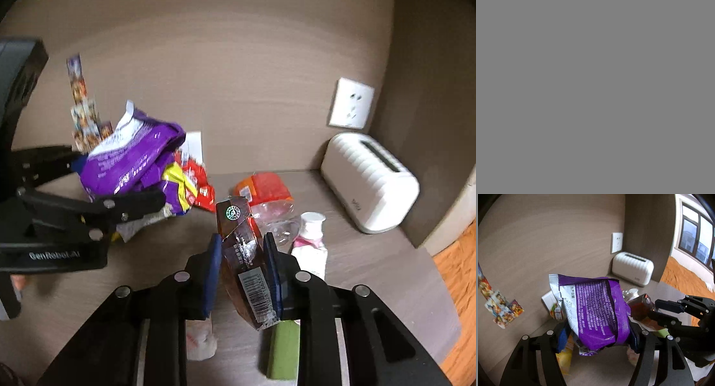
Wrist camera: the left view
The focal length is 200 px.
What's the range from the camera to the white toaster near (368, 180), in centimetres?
23.1
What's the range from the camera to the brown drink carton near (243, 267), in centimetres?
10.6
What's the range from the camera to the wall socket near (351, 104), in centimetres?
27.6
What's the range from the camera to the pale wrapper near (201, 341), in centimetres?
12.7
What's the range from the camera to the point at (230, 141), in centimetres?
30.5
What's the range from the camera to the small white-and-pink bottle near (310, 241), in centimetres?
22.6
